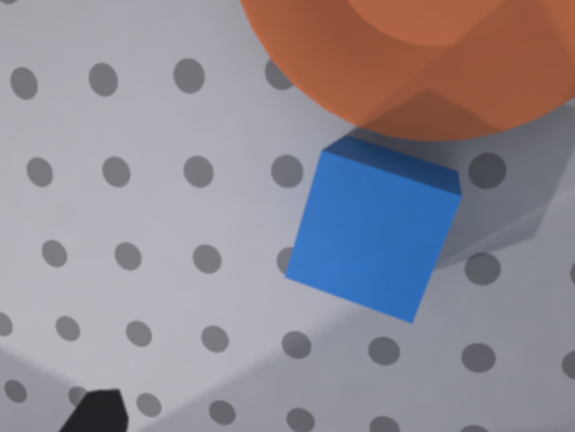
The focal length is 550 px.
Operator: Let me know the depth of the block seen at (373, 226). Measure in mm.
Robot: I'd estimate 191 millimetres.
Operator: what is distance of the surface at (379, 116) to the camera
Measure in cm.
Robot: The camera is 21.3 centimetres from the surface at (379, 116).
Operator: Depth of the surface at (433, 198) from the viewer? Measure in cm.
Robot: The depth is 18.3 centimetres.
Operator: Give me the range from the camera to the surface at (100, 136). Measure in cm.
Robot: 26.8 centimetres from the camera.
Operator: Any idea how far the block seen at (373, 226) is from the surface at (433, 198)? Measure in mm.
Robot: I get 23 millimetres.
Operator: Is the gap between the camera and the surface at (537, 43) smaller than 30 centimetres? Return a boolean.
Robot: True
